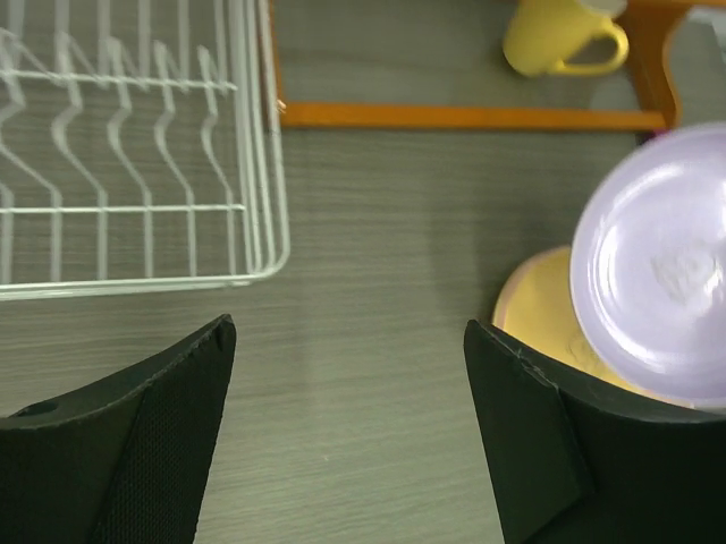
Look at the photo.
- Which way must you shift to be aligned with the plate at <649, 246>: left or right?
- Right
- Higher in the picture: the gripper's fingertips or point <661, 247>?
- Point <661, 247>
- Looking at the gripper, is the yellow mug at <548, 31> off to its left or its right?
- Right
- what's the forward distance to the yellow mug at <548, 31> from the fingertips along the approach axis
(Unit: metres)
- Around 0.369 m
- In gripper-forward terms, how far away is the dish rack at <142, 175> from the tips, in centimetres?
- Around 21.0 cm
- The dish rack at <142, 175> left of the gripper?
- Yes
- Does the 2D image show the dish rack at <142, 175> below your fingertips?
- No
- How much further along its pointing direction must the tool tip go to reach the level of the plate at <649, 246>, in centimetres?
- Around 13.9 cm
